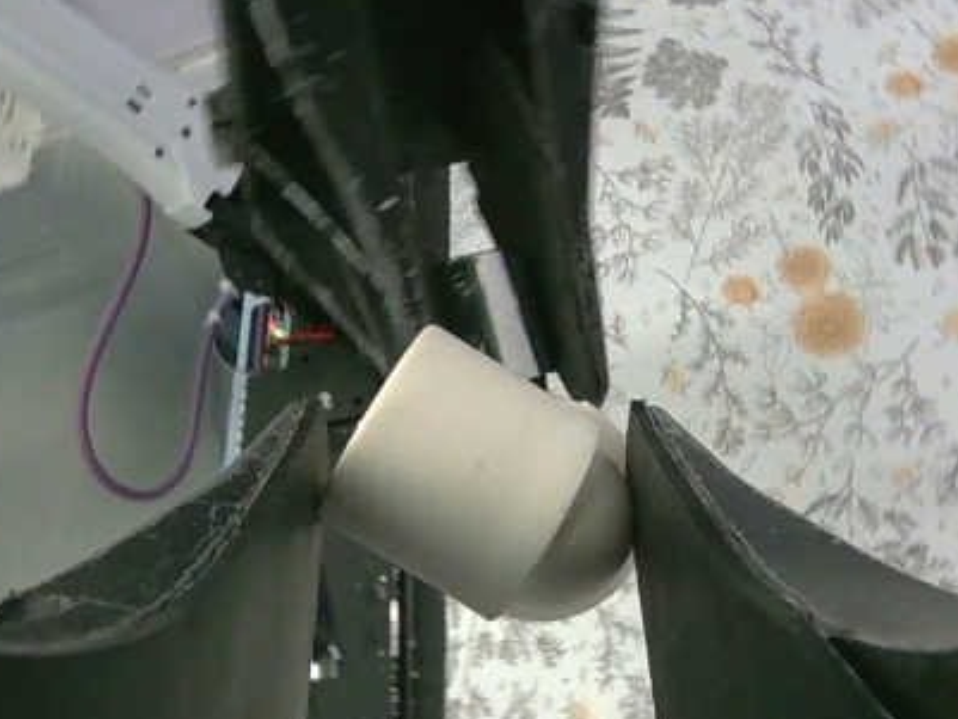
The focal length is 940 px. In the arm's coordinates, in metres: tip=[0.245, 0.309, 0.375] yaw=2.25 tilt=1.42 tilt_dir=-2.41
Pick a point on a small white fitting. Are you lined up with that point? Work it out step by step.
Small white fitting: at (476, 481)
Going straight down, the gripper lands at: (481, 428)
Error right in the picture ≈ 0.005 m
Error up in the picture ≈ -0.016 m
Picture right, in the arm's axes = (cos(yaw), sin(yaw)) = (cos(2.25), sin(2.25)) = (-0.628, 0.778)
Picture up, in the arm's axes = (-sin(yaw), cos(yaw)) = (-0.778, -0.628)
Move = error right * picture right + error up * picture up = 0.005 * (-0.628, 0.778) + (-0.016) * (-0.778, -0.628) = (0.009, 0.014) m
Target = tip + move = (0.245, 0.309) + (0.009, 0.014) = (0.254, 0.323) m
Length of the move = sqrt(0.009^2 + 0.014^2) = 0.017 m
Lined up (within 0.02 m)? 0.017 < 0.02, so yes
